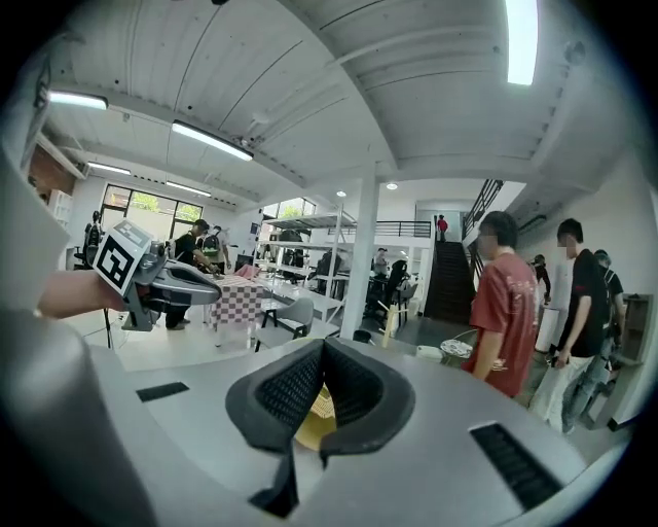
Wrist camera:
hey which is further back, point x=225, y=315 or point x=389, y=280
Return JSON.
Answer:
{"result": "point x=389, y=280"}
How far away does point x=221, y=143 sit from the point where this was shot? (in meters) Return JSON.
Answer:
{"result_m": 1.49}
Which is at less depth: point x=273, y=153 or point x=422, y=310? Return JSON.
Answer:
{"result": "point x=273, y=153"}
What is the distance between the camera and point x=357, y=265? (in meters) Return JSON.
Answer:
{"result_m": 2.22}
Depth estimate for point x=323, y=216, please. (in meters) Return JSON.
Answer:
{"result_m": 2.15}
How far apart are point x=357, y=265 and point x=389, y=280 in real space, point to point? (in meters) Return JSON.
Answer:
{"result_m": 0.64}
